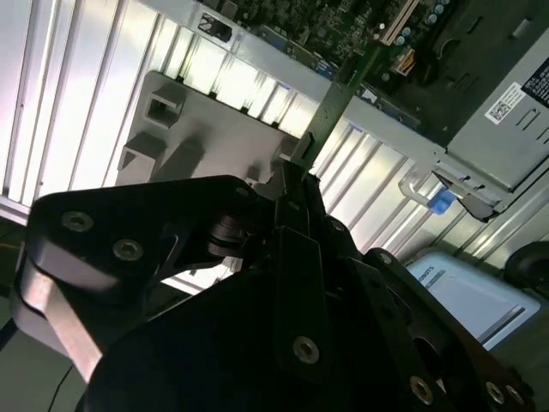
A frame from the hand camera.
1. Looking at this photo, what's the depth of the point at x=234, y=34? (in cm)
20.3
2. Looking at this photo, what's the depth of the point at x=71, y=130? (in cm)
41.2
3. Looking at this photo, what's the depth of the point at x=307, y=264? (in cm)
8.8
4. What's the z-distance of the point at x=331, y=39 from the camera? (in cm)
33.8
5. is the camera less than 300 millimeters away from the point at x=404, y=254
Nope.
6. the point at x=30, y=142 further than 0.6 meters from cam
Nope.
